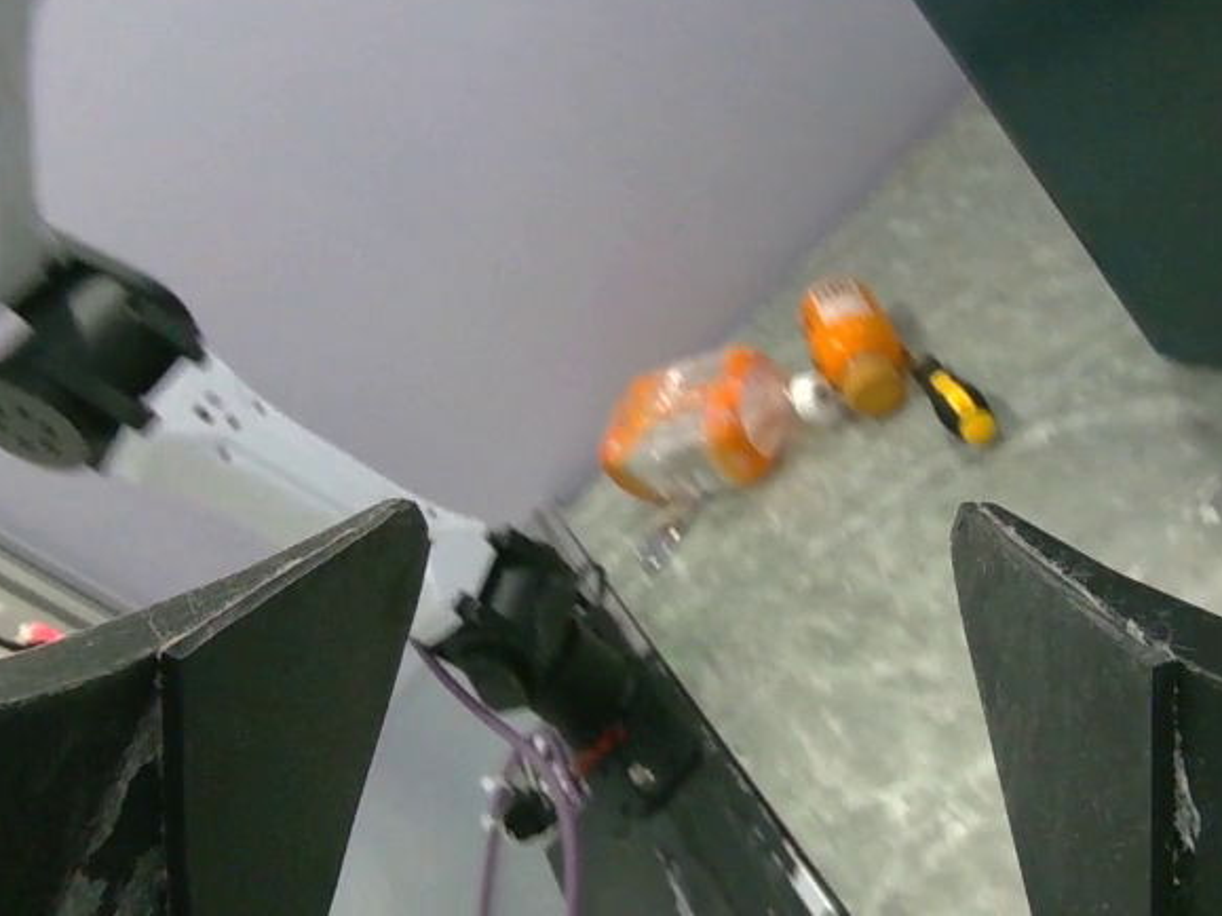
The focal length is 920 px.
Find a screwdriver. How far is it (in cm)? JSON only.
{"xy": [965, 410], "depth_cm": 55.8}
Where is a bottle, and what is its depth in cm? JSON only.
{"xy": [853, 336], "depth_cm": 65.1}
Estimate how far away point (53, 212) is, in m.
0.659
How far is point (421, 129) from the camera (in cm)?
74.6
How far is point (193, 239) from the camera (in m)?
0.698
